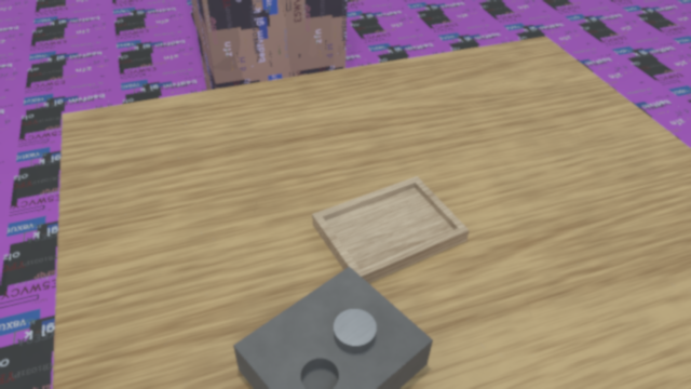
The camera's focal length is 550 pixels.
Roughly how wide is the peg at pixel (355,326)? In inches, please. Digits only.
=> 1.5
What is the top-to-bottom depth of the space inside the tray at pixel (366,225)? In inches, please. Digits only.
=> 0.3
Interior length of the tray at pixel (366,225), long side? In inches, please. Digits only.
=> 5.0
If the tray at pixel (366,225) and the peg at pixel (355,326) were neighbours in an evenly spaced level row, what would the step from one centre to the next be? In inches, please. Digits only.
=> 6.7
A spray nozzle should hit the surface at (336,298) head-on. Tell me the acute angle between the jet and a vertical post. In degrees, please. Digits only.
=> 0
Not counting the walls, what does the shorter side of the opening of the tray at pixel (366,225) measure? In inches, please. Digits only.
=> 3.4
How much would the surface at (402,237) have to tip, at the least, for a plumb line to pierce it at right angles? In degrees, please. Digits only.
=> 0
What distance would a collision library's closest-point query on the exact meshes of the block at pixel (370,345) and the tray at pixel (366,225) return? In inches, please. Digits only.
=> 0.4
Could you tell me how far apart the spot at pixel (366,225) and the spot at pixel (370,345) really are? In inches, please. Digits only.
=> 7.2
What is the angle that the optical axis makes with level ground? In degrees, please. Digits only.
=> 43
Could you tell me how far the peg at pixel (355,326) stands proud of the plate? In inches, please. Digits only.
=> 0.5
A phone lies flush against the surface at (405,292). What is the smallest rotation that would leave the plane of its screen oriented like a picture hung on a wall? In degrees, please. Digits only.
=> 90
